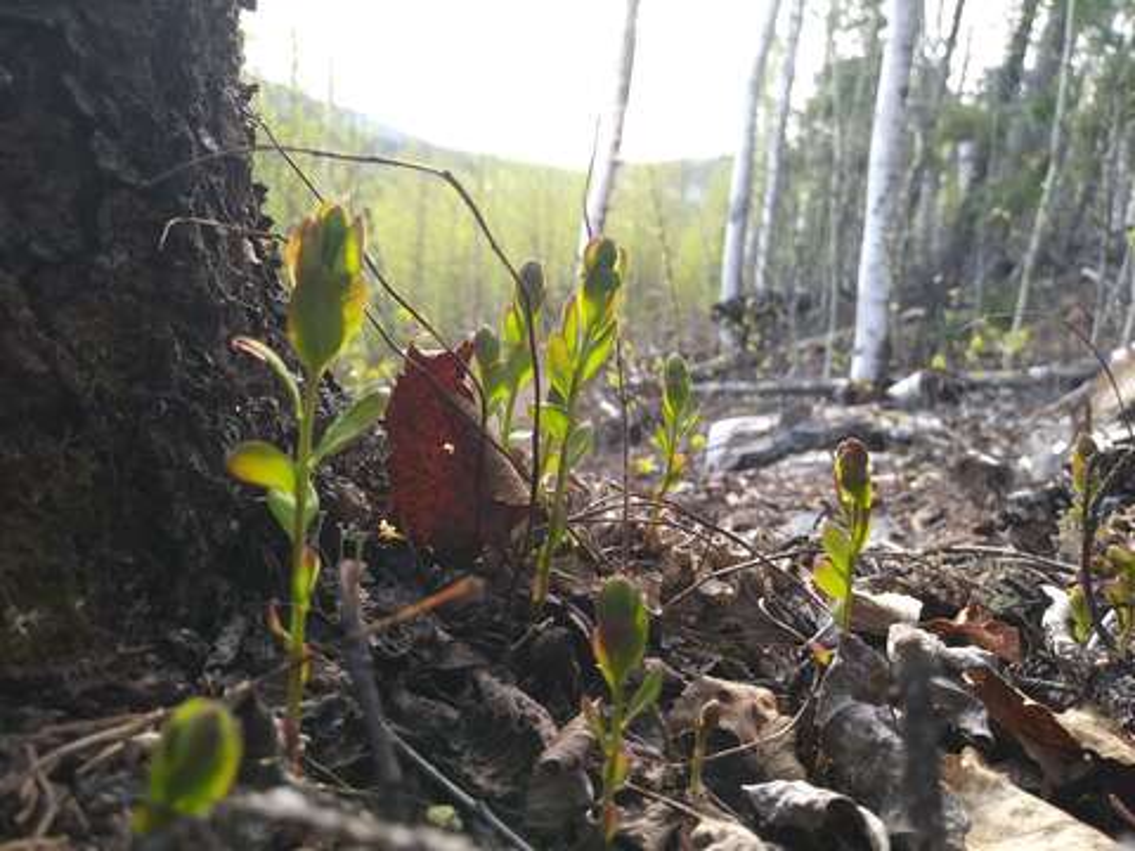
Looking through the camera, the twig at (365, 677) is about 258 millimeters away.
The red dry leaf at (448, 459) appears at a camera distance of 393 millimeters.
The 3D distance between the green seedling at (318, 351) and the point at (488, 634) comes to 113 millimeters.
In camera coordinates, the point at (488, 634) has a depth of 385 millimeters.
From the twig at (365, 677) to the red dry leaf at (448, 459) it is 140 millimeters.
